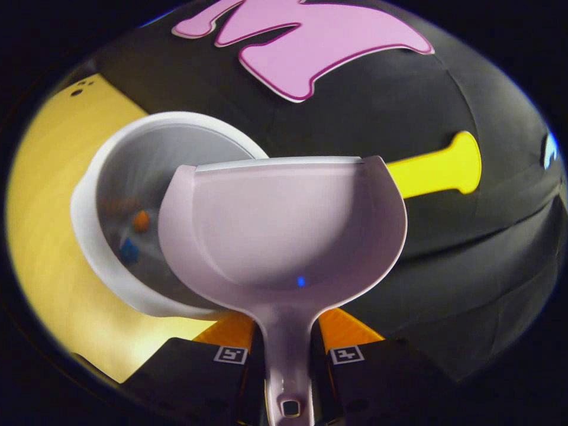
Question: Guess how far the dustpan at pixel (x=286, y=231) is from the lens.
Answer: Around 0.163 metres

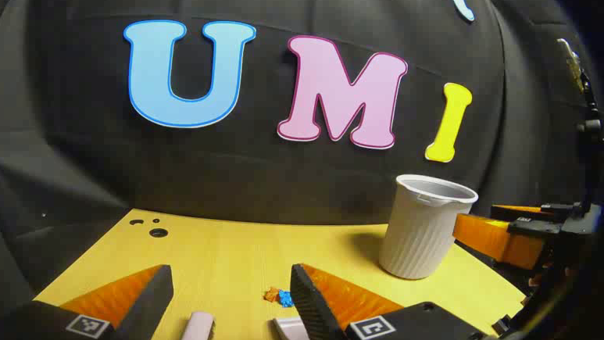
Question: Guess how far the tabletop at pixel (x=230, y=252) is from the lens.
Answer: Around 0.576 metres

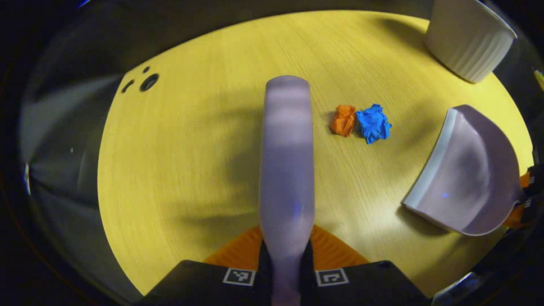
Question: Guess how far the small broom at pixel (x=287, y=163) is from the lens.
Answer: Around 0.110 metres

